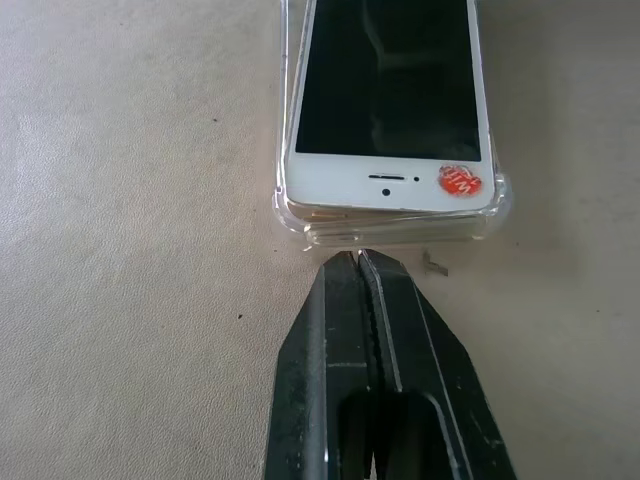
Prompt: What's the depth to the spot at <76, 198>?
Response: Looks like 120 millimeters.

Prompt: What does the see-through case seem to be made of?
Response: Clear plastic

Prompt: Please tell me the depth of the small red sticker at <460, 180> as seen from the camera.
Response: It's roughly 102 millimeters from the lens.

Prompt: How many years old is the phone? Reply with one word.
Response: Unknown

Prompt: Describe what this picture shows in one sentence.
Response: A dark gripper points at a white phone with a red sticker, lying on a clear case on a beige, leather-like surface.

Prompt: More than 260 millimeters between the camera and the spot at <261, 210>? (Y/N)
Response: N

